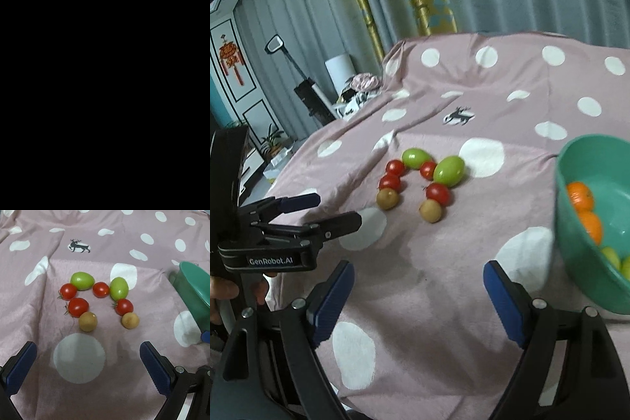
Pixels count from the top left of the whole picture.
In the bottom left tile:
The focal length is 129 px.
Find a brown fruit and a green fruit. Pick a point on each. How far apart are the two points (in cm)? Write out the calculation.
Brown fruit: at (88, 321), depth ≈ 17.2 cm
Green fruit: at (82, 280), depth ≈ 22.0 cm
Gap in the image plane ≈ 6.6 cm
Depth gap = 22.0 - 17.2 = 4.8 cm
Distance = √(gap in the image plane² + depth gap²) = √(6.6² + 4.8²) = 8.2 cm
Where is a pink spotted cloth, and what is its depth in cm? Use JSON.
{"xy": [6, 292], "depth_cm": 20.5}
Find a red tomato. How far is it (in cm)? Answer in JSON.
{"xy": [68, 291], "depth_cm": 20.5}
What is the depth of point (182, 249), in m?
0.480
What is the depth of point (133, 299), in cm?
24.3
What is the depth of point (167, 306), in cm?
21.8
